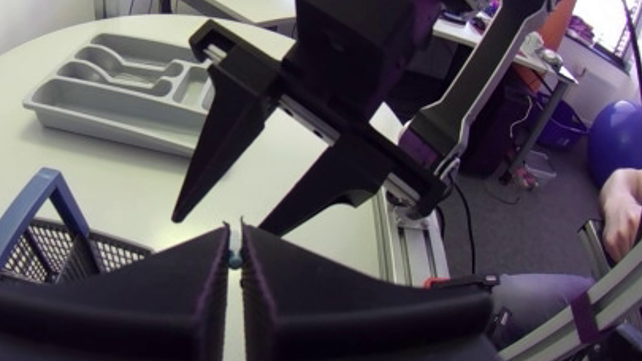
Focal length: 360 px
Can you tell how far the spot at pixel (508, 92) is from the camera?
Its depth is about 1521 millimeters.
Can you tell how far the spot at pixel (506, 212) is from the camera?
Its depth is about 1770 millimeters.
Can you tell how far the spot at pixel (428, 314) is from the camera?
Its depth is about 44 millimeters.
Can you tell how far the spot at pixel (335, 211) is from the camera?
Its depth is about 525 millimeters.
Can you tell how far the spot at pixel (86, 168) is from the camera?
Its depth is about 444 millimeters.
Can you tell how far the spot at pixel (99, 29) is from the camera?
Its depth is about 722 millimeters.
